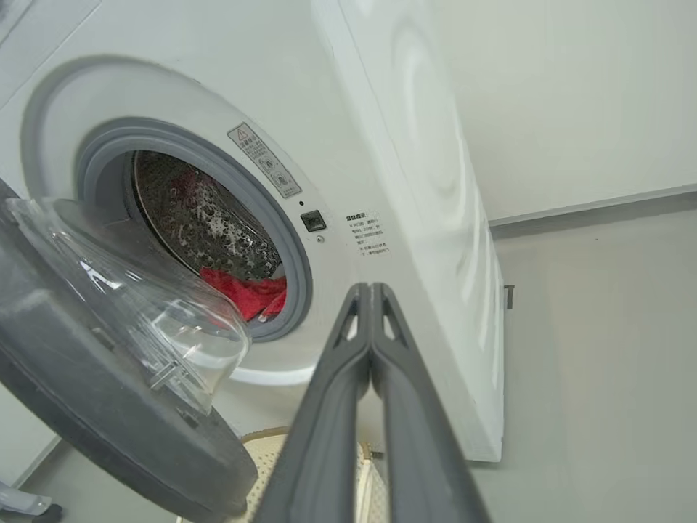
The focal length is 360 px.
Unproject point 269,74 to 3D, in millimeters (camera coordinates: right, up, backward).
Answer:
(-62, 147, -295)

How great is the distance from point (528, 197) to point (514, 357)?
0.401 metres

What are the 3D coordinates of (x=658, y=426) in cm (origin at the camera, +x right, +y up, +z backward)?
(44.3, -23.5, -47.3)

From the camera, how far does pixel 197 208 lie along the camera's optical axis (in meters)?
0.632

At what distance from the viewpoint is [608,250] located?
0.812m

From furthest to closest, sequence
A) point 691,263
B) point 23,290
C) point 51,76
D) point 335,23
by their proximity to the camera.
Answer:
1. point 691,263
2. point 51,76
3. point 335,23
4. point 23,290

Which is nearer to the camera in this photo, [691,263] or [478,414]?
[478,414]

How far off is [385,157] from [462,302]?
0.741 feet

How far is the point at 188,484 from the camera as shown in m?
0.226

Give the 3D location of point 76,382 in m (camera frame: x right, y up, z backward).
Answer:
(-0.144, -0.064, -0.186)

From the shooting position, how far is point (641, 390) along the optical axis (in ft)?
1.727

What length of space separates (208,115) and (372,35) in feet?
0.531

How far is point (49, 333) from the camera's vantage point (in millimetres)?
183

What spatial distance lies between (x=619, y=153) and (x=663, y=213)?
0.231 m

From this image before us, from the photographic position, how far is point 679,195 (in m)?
0.856

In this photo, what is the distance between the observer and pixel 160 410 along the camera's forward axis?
21.7cm

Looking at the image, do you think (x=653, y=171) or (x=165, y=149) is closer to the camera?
(x=165, y=149)

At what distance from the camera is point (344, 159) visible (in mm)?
314

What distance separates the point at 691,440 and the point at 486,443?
10.74 inches

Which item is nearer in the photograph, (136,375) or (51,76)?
(136,375)

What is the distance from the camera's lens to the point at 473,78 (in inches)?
29.93

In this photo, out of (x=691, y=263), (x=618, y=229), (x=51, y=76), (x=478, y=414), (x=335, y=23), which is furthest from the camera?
(x=618, y=229)

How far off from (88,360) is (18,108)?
1.215 ft
